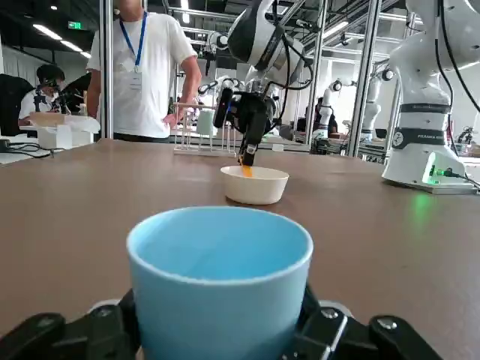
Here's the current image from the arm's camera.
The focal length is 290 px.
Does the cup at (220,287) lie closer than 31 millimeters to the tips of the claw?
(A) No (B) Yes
A
